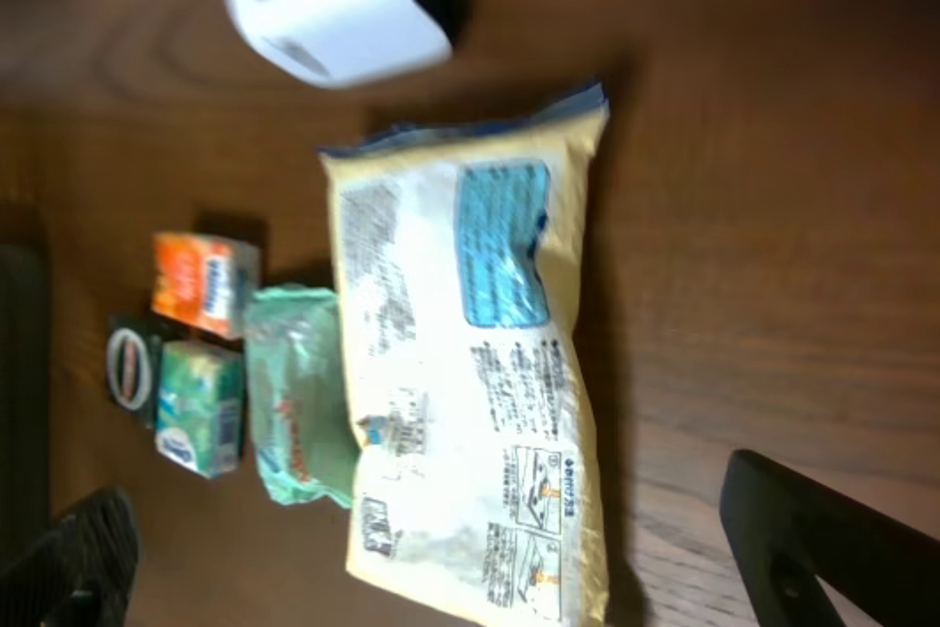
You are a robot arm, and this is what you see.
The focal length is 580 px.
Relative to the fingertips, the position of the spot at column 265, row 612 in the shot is lower.
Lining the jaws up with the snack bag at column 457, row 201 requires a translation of 0.6 in to the right and 0.7 in up.
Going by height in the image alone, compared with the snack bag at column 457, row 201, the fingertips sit lower.
